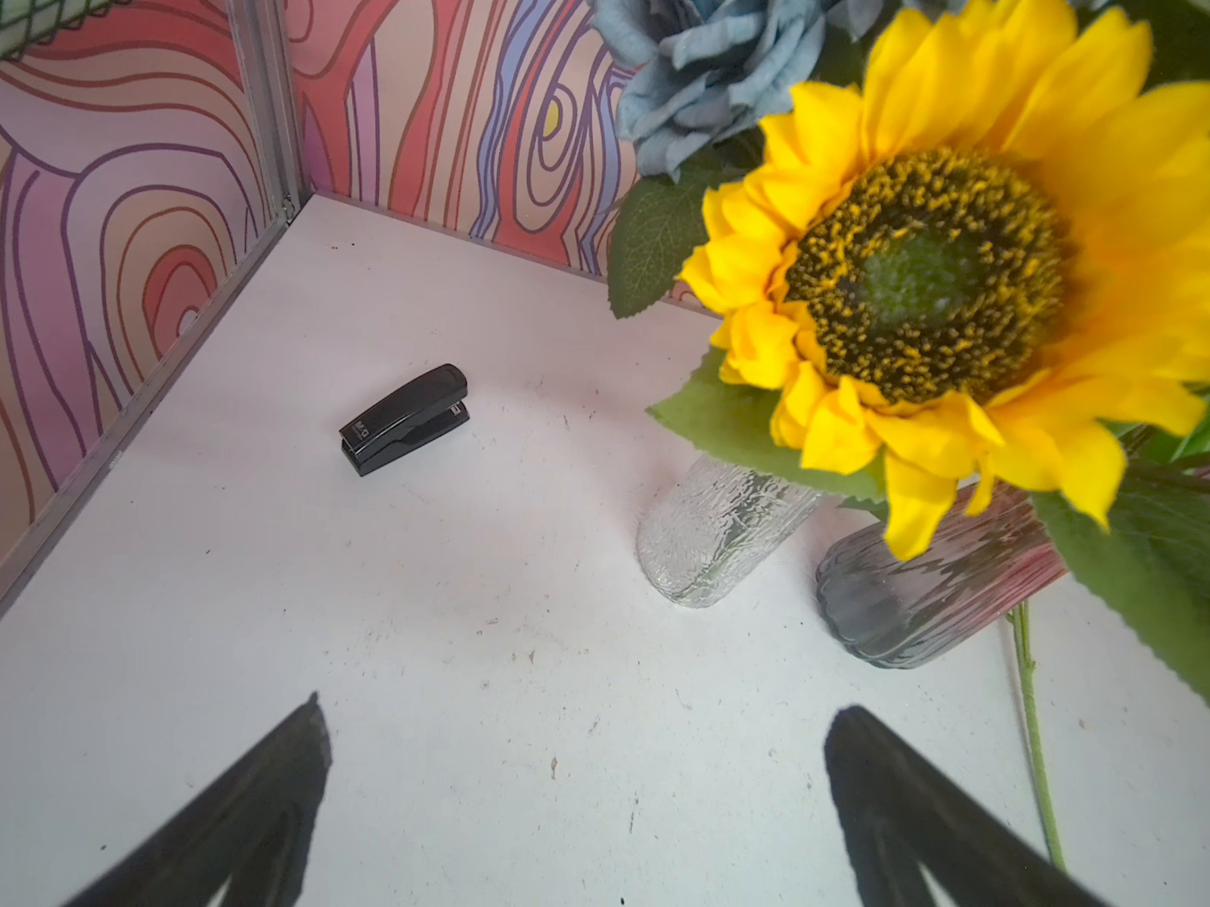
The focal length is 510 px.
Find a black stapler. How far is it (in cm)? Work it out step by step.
Pixel: (422, 410)
Edges: (345, 454), (466, 385)
Apparent size = sqrt((466 - 345)**2 + (454 - 385)**2) = 139 px
True size ~ 10.1 cm
Distance from the camera = focal length * true size / apparent size = 510 * 10.1 / 139 = 37.1 cm
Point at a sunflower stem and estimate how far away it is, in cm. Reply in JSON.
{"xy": [1042, 782], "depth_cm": 39.1}
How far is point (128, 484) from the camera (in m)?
0.343
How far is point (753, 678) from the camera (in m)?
0.380
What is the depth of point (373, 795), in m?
0.286
